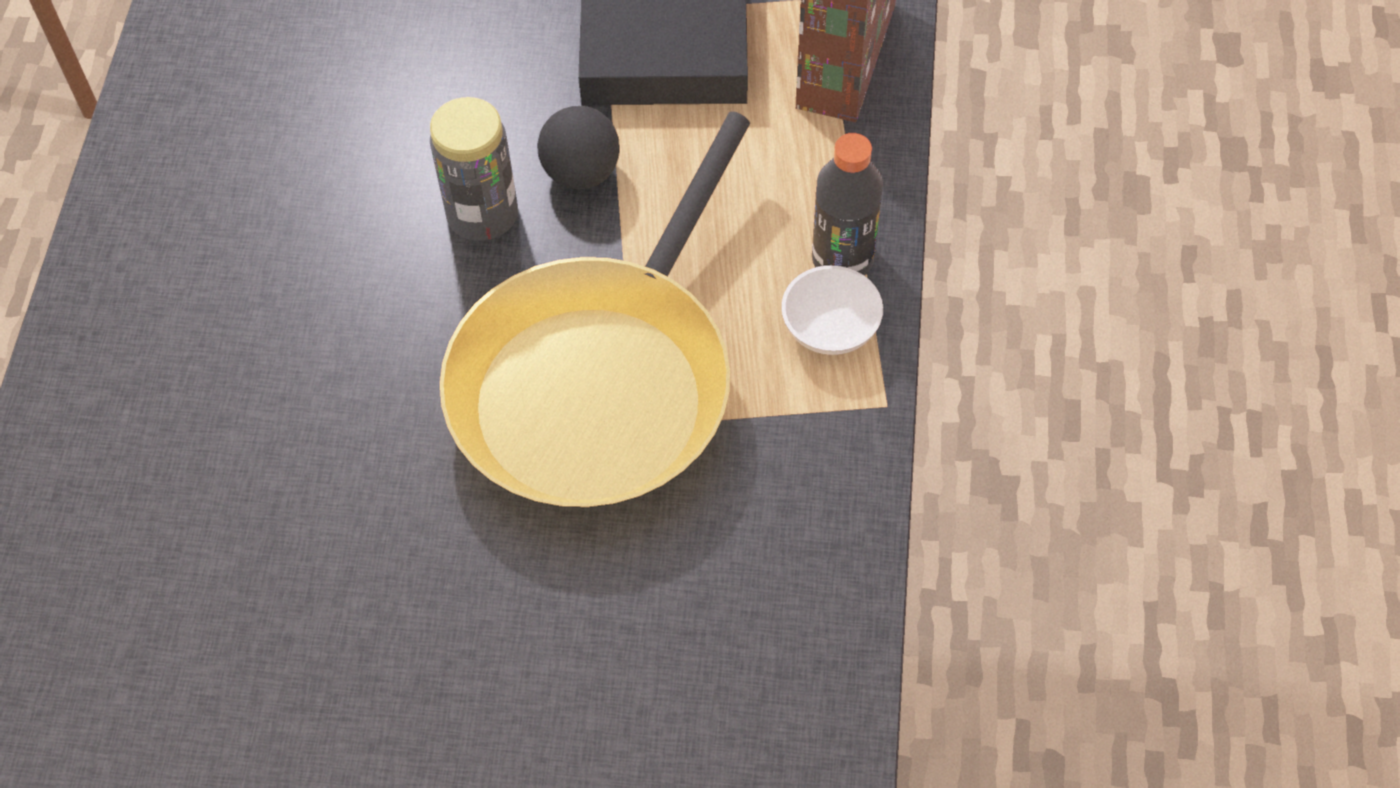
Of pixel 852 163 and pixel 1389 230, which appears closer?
pixel 852 163

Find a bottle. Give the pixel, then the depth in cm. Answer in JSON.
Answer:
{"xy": [847, 207], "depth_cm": 155.0}

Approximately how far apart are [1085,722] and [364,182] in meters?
1.162

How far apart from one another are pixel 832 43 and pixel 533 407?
0.417 m

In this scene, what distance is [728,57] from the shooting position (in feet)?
5.653

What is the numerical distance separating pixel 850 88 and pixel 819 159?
70 millimetres

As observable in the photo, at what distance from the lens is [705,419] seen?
155.1 centimetres

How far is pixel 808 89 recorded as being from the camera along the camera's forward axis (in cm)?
171.4

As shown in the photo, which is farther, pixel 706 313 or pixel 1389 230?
pixel 1389 230

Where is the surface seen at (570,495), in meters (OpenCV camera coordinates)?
(-0.106, 0.083, 1.537)

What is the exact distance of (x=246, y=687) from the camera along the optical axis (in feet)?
4.790

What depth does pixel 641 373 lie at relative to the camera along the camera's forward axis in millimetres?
1595

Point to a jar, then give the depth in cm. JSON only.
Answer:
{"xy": [473, 168], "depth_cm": 157.6}

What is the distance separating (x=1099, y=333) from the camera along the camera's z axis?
260.7cm

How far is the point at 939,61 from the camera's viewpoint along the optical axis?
112.54 inches

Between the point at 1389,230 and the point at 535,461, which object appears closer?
the point at 535,461

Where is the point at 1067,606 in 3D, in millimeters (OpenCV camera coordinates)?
(471, 272, 2398)

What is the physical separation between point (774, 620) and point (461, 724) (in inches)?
10.14

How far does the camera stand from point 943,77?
2.842 m
